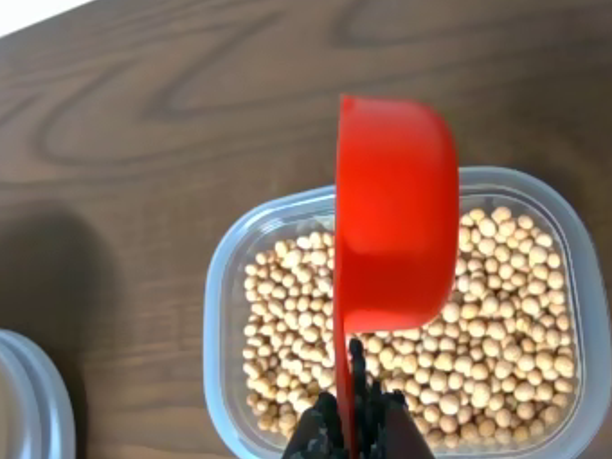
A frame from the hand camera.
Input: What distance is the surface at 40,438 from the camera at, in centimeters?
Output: 33.7 centimeters
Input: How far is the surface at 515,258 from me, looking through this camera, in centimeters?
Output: 22.5 centimeters
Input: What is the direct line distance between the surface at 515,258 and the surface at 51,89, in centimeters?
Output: 36.8 centimeters
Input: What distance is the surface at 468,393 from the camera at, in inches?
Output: 8.7 inches
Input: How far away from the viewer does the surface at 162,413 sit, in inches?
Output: 13.4 inches
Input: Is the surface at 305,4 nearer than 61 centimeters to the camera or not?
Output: yep
